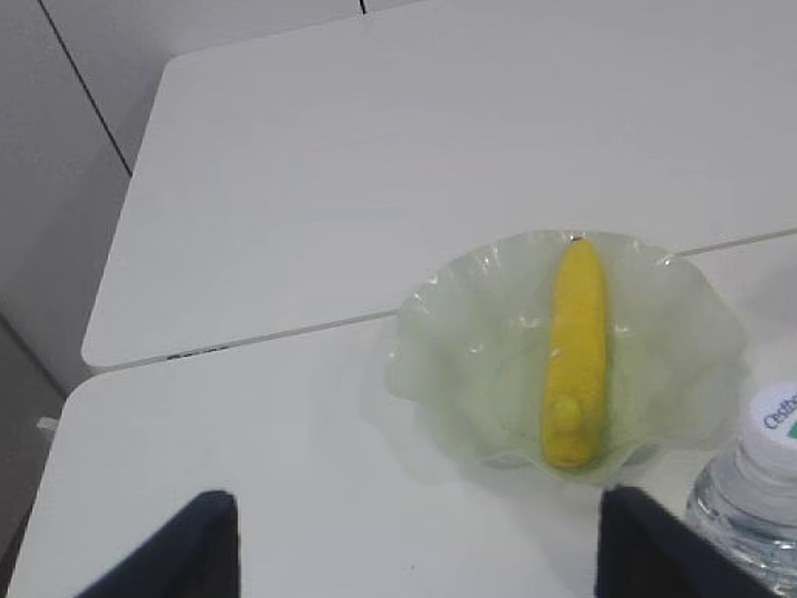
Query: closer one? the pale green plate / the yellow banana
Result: yellow banana
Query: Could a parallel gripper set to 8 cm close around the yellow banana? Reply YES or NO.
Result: YES.
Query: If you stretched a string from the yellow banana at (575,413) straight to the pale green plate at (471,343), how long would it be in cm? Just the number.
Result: 16.1
